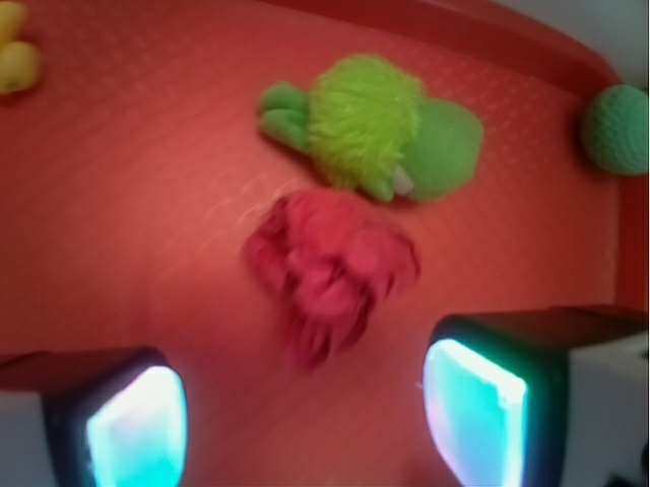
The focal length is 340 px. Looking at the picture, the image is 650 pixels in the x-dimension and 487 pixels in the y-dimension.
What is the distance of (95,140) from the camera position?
0.378ft

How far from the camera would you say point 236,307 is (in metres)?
0.121

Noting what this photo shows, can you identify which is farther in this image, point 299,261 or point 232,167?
point 232,167

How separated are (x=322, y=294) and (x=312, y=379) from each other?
0.175 ft

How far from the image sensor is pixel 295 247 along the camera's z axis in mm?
86

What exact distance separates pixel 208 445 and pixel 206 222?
80 mm

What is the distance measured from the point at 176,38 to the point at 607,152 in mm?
184

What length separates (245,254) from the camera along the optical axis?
122 mm

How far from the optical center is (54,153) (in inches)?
4.43

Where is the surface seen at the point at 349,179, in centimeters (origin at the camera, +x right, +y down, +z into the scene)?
(1.4, -2.4, 11.5)

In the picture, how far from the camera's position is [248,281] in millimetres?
122

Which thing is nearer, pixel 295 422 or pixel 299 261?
pixel 299 261

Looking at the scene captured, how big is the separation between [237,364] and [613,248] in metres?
0.184

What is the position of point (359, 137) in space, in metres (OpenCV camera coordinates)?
(0.015, -0.034, 0.102)

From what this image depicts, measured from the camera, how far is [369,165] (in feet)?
0.351

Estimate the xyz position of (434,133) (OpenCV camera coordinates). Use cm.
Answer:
(3.9, -3.6, 10.4)

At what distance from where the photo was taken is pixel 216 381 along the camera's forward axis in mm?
118

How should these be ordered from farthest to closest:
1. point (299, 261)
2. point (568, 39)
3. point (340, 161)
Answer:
point (568, 39) > point (340, 161) > point (299, 261)

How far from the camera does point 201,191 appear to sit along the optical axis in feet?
0.397

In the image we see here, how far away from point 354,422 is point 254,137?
115 mm

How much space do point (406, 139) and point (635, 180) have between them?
0.448 feet

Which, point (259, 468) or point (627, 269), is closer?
point (259, 468)

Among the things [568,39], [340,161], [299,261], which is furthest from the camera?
[568,39]
